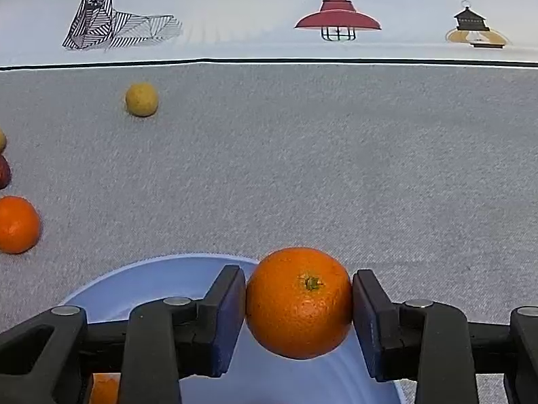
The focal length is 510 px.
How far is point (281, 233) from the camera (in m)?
0.31
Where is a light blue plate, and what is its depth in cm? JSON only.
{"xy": [329, 387], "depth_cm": 23.5}
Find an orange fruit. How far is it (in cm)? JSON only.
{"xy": [298, 310], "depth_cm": 13.1}
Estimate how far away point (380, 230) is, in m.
0.31
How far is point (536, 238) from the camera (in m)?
0.30
